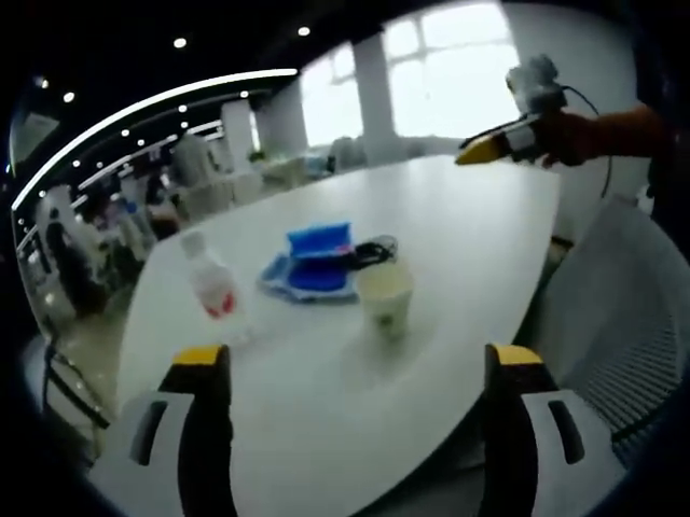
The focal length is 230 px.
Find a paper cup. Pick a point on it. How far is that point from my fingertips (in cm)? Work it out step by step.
Where the fingertips would meet: pixel (349, 341), depth ≈ 12.4 cm
Paper cup: pixel (382, 284), depth ≈ 28.6 cm
Forward = object depth − fingertip depth = 28.6 − 12.4 = 16.2 cm
Right of the fingertips ≈ 3.8 cm
Down from the fingertips ≈ -1.1 cm
Distance = √(forward² + right² + down²) = √(16.2² + 3.8² + (-1.1)²) = 16.7 cm
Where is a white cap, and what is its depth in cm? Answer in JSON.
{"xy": [192, 239], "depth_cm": 22.0}
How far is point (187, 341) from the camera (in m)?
0.292
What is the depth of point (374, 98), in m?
2.713
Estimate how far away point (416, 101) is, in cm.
232.9
